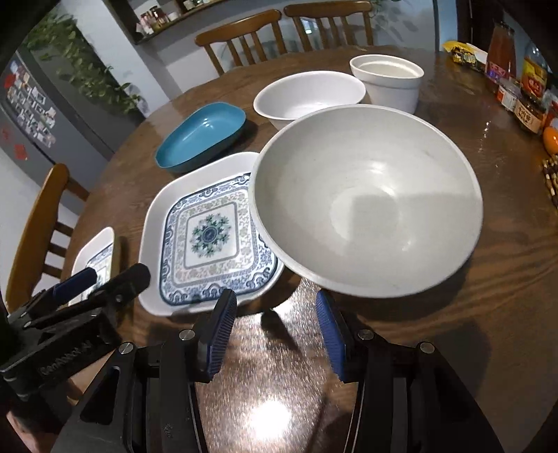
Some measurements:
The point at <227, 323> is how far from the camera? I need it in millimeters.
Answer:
The distance from the camera to the point at <227, 323> comes out to 96 mm.
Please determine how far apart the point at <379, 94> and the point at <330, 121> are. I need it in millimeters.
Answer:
The distance from the point at <379, 94> to the point at <330, 121> is 81 mm.
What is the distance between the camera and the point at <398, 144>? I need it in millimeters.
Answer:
The estimated depth of the point at <398, 144> from the camera is 127 mm.
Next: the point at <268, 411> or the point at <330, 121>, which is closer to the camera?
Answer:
Between the point at <268, 411> and the point at <330, 121>, the one more in the foreground is the point at <268, 411>.
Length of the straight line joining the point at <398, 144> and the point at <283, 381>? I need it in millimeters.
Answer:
The distance from the point at <398, 144> to the point at <283, 381> is 179 mm.
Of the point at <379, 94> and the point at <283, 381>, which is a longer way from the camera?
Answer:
For the point at <379, 94> versus the point at <283, 381>, the deeper object is the point at <379, 94>.
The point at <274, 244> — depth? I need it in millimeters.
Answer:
The distance from the camera to the point at <274, 244> comes out to 103 mm.
